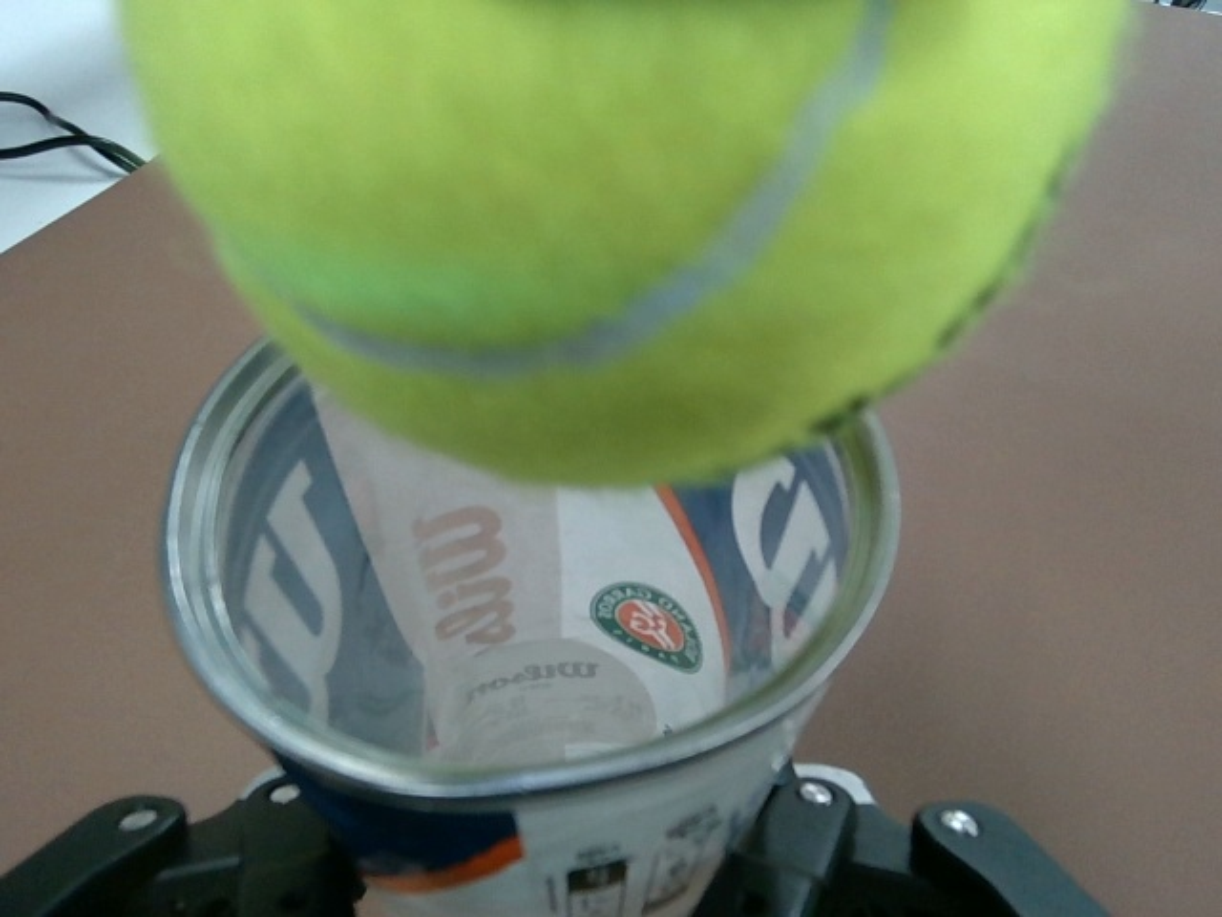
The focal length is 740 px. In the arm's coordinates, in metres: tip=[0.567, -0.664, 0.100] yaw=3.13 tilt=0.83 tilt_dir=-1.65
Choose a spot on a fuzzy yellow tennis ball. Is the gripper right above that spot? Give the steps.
Fuzzy yellow tennis ball: pixel (583, 239)
Where the gripper would land: (570, 746)
Gap right in the picture ~ 0.000 m
Gap up in the picture ~ 0.001 m
Picture right, in the arm's axes = (cos(yaw), sin(yaw)) = (cos(3.13), sin(3.13)) = (-1.000, 0.012)
Picture up, in the arm's axes = (-sin(yaw), cos(yaw)) = (-0.012, -1.000)
Move = gap right * picture right + gap up * picture up = 0.000 * (-1.000, 0.012) + 0.001 * (-0.012, -1.000) = (0.000, -0.001) m
Goal = tip + move = (0.567, -0.664) + (0.000, -0.001) = (0.567, -0.665) m
Distance to move = sqrt(0.000**2 + (-0.001)**2) = 0.001 m
Lined up (within 0.02 m)? 0.001 < 0.02, so yes
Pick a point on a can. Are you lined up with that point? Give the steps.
Can: pixel (537, 696)
Where the gripper would land: (570, 746)
Gap right in the picture ~ -0.009 m
Gap up in the picture ~ 0.023 m
Picture right, in the arm's axes = (cos(yaw), sin(yaw)) = (cos(3.13), sin(3.13)) = (-1.000, 0.012)
Picture up, in the arm's axes = (-sin(yaw), cos(yaw)) = (-0.012, -1.000)
Move = gap right * picture right + gap up * picture up = -0.009 * (-1.000, 0.012) + 0.023 * (-0.012, -1.000) = (0.009, -0.023) m
Goal = tip + move = (0.567, -0.664) + (0.009, -0.023) = (0.576, -0.687) m
Distance to move = sqrt(0.009**2 + (-0.023)**2) = 0.025 m
Lined up (within 0.02 m)? 0.025 >= 0.02, so no
